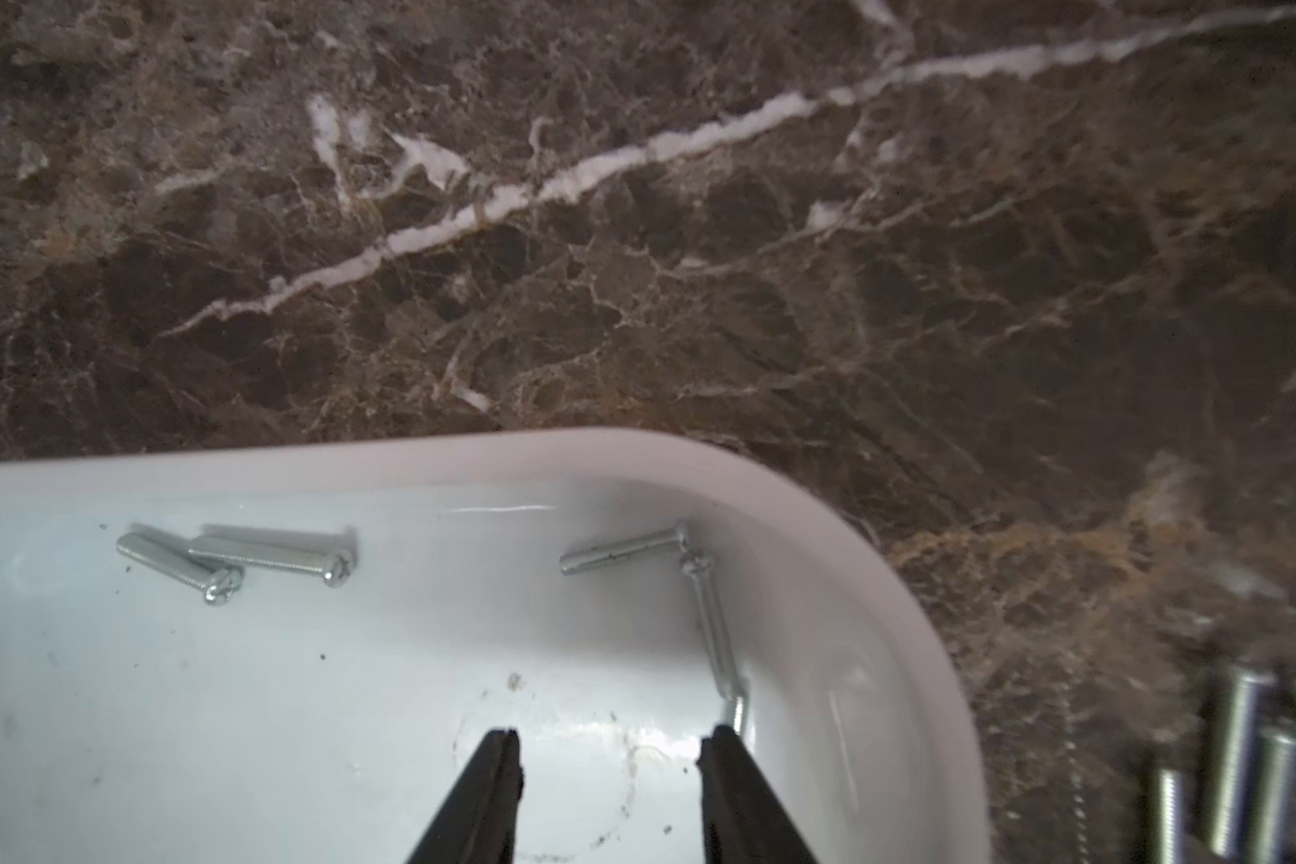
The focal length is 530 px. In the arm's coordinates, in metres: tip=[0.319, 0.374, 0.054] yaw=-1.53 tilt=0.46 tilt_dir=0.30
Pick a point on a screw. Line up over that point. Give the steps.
Screw: at (215, 583)
Going straight down, the gripper lands at: (622, 674)
Error right in the image ≈ -0.108 m
Error up in the image ≈ 0.018 m
Image right, in the arm's axes = (cos(yaw), sin(yaw)) = (cos(-1.53), sin(-1.53)) = (0.041, -0.999)
Image up, in the arm's axes = (-sin(yaw), cos(yaw)) = (0.999, 0.041)
Move = error right · image right + error up · image up = -0.108 · (0.041, -0.999) + 0.018 · (0.999, 0.041) = (0.014, 0.109) m
Goal = tip + move = (0.319, 0.374) + (0.014, 0.109) = (0.333, 0.483) m
Distance to move = √(0.014² + 0.109²) = 0.110 m
Lined up before moving (within 0.02 m)? 0.110 ≥ 0.02, so no
